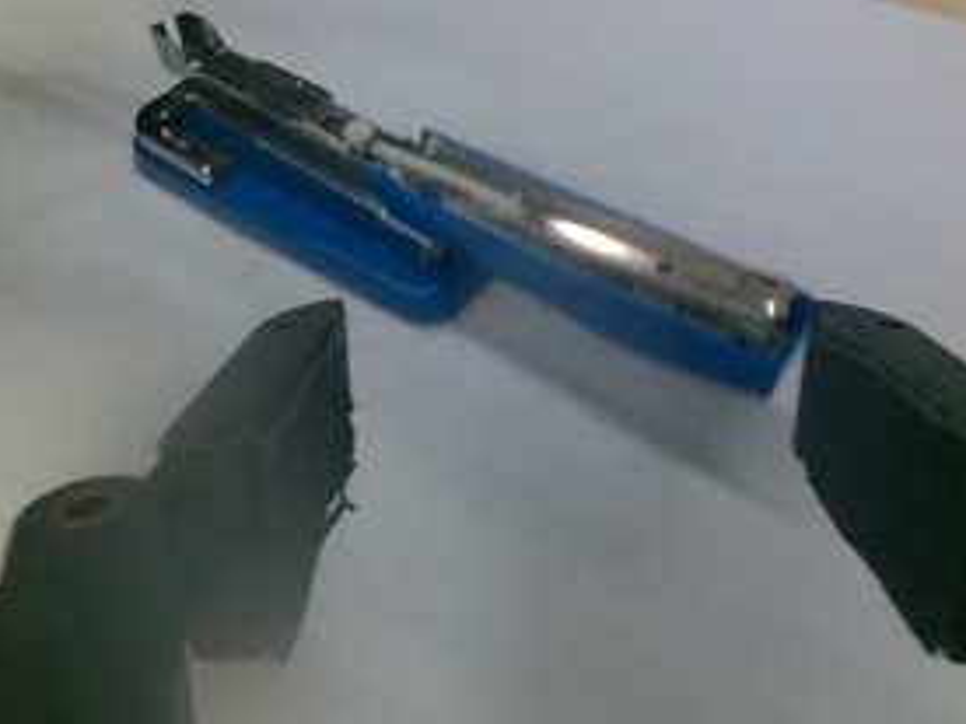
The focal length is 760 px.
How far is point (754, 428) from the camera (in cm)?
17.9
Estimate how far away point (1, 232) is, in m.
0.231
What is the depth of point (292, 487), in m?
0.076
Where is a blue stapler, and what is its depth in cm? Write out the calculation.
Location: (411, 215)
Edges: (414, 321), (488, 155)
Size in the image = √((488 − 414)² + (321 − 155)²) = 182 px
Physical size ≈ 4.7 cm
Distance from the camera = focal length × physical size / size in the image = 760 × 4.7 / 182 = 19.6 cm
